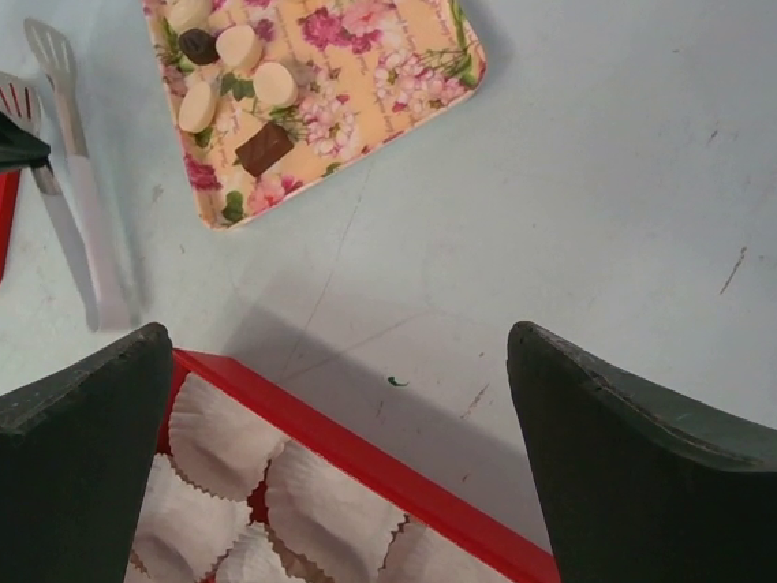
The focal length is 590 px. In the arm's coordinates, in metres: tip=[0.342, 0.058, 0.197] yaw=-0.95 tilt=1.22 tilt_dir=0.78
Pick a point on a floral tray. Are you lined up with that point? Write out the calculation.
Floral tray: at (434, 64)
Where the gripper would land if lowered vertically: (485, 391)
Error right in the image ≈ -0.014 m
Error up in the image ≈ 0.203 m
Image right, in the arm's axes = (cos(yaw), sin(yaw)) = (cos(-0.95), sin(-0.95)) = (0.582, -0.813)
Image up, in the arm's axes = (-sin(yaw), cos(yaw)) = (0.813, 0.582)
Move = error right × image right + error up × image up = -0.014 × (0.582, -0.813) + 0.203 × (0.813, 0.582) = (0.157, 0.130) m
Goal = tip + move = (0.342, 0.058) + (0.157, 0.130) = (0.499, 0.188) m
Length of the move = √(0.157² + 0.130²) = 0.204 m
Lined up (within 0.02 m)? 0.204 ≥ 0.02, so no
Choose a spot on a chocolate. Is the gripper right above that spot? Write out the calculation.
Chocolate: at (236, 47)
Where the gripper would land if lowered vertically: (485, 391)
Error right in the image ≈ -0.151 m
Error up in the image ≈ 0.247 m
Image right, in the arm's axes = (cos(yaw), sin(yaw)) = (cos(-0.95), sin(-0.95)) = (0.582, -0.813)
Image up, in the arm's axes = (-sin(yaw), cos(yaw)) = (0.813, 0.582)
Move = error right × image right + error up × image up = -0.151 × (0.582, -0.813) + 0.247 × (0.813, 0.582) = (0.113, 0.267) m
Goal = tip + move = (0.342, 0.058) + (0.113, 0.267) = (0.455, 0.325) m
Length of the move = √(0.113² + 0.267²) = 0.290 m
Lined up (within 0.02 m)? 0.290 ≥ 0.02, so no
